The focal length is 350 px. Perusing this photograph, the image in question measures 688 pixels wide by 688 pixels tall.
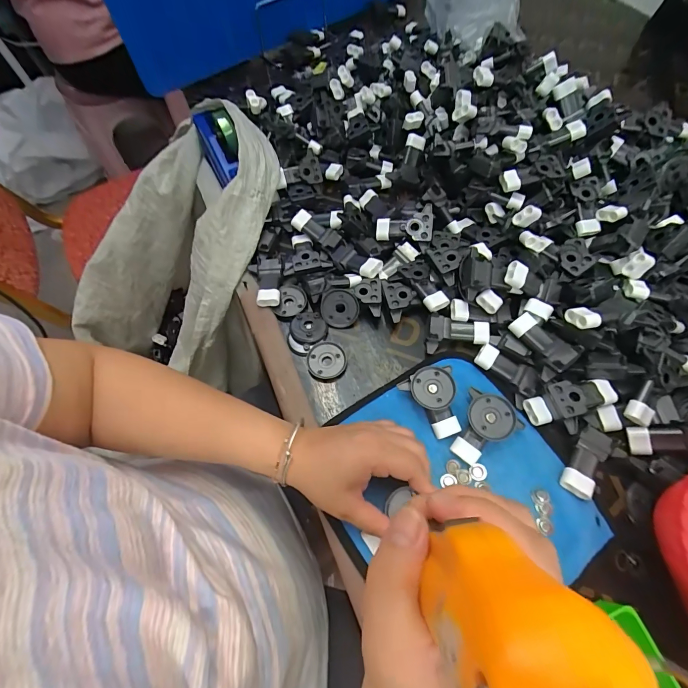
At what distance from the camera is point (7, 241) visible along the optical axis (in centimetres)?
71.7

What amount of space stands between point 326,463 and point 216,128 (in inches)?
17.03

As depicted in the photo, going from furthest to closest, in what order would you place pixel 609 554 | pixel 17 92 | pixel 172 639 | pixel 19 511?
1. pixel 17 92
2. pixel 609 554
3. pixel 172 639
4. pixel 19 511

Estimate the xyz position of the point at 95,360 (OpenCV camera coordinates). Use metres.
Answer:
(-0.212, 0.014, 0.304)

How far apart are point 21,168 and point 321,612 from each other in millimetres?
1803

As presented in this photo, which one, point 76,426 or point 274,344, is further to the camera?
point 274,344

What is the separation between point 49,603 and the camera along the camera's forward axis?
167 mm

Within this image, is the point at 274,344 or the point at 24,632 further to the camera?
the point at 274,344

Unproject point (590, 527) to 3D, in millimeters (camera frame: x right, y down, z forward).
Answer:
(212, 157, 304)

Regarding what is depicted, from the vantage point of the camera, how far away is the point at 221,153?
0.451 meters

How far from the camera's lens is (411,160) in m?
0.490

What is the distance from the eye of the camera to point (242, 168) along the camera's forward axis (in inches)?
16.00

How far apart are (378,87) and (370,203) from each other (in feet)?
0.656

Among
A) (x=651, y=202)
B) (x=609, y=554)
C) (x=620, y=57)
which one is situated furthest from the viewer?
(x=620, y=57)

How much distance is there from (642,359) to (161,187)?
2.070 ft

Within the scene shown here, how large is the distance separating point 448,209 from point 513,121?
118mm

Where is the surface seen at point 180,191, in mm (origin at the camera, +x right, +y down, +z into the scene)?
(-247, -231, 536)

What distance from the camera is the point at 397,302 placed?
390 millimetres

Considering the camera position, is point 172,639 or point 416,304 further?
point 416,304

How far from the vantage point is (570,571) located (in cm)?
28.7

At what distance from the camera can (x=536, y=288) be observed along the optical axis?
37.5 centimetres

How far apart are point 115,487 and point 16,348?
11.6 cm

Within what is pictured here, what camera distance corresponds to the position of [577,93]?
465 mm
